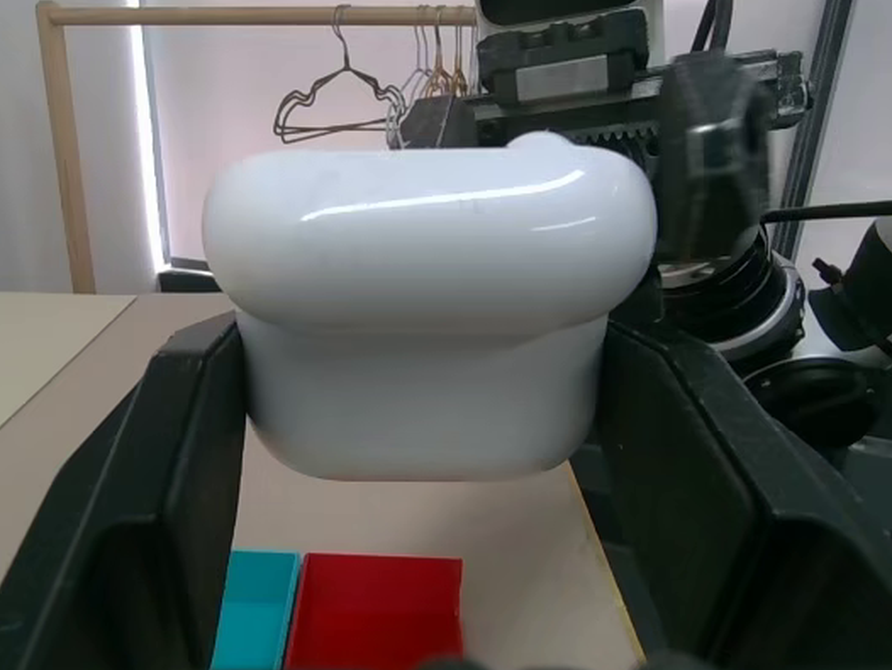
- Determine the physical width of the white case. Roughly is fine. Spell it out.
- Five centimetres.
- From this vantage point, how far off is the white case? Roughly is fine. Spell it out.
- Eight centimetres.
